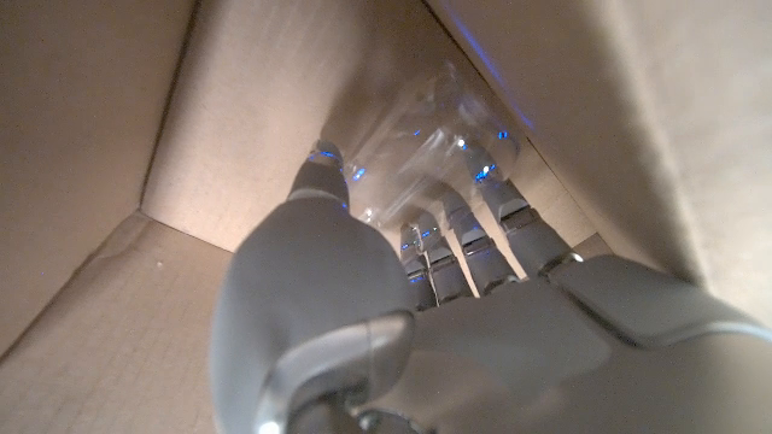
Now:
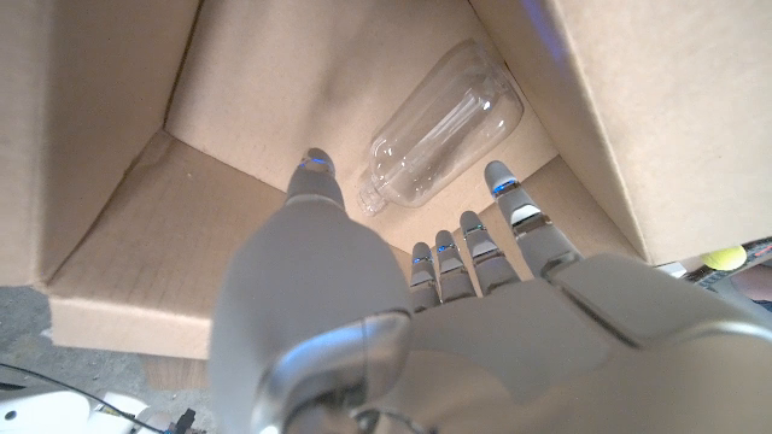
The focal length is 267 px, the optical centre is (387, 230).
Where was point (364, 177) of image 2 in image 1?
hidden
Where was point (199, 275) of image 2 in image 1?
[143, 405]
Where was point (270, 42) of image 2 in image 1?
[260, 126]
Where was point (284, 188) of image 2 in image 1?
hidden
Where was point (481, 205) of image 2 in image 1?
hidden
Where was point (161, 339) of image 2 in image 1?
out of view
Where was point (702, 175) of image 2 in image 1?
out of view
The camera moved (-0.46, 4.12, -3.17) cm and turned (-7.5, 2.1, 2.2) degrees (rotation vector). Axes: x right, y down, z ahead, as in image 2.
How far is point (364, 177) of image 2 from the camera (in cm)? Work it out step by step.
In image 1: hidden, so can't triangulate
Estimated depth ≈ 26.4 cm
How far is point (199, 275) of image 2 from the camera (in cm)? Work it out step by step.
In image 1: (143, 405)
Lens distortion: small, but non-square pixels can throw off triangulation
Estimated depth ≈ 17.2 cm
